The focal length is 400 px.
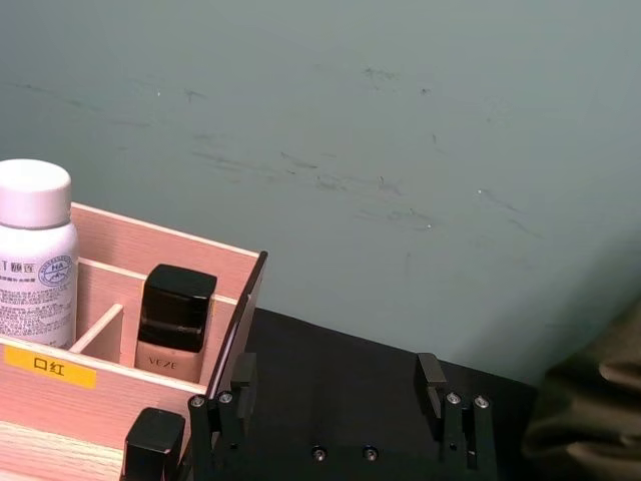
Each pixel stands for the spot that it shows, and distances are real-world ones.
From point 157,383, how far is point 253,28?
325 millimetres

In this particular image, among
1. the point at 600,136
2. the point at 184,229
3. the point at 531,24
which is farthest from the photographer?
the point at 184,229

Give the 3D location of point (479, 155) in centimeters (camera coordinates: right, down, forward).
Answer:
(16.5, -8.7, 40.2)

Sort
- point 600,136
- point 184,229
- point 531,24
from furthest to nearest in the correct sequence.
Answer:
point 184,229 > point 600,136 > point 531,24

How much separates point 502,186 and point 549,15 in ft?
0.521

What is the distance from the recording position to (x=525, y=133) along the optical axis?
39.0cm

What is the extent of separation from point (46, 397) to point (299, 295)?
0.293 m

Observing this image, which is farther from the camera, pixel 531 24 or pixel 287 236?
pixel 287 236

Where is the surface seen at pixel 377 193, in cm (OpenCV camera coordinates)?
(6.4, -5.0, 42.6)

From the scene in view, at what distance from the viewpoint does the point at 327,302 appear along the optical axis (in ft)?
1.579

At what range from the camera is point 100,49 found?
39.3 centimetres

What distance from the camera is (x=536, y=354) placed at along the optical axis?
48.7 cm

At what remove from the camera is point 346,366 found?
417 mm

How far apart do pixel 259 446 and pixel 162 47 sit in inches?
14.86

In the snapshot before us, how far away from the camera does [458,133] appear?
0.395 meters

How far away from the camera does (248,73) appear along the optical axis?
15.36 inches

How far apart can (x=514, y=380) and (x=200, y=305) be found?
42.1 centimetres

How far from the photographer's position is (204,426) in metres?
0.127

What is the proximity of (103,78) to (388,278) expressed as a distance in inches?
14.74

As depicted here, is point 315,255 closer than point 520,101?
No

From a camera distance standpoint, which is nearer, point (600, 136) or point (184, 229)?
point (600, 136)

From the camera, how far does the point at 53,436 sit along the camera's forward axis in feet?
0.748

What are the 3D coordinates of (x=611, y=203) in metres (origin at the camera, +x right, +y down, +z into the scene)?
(0.307, -0.039, 0.409)
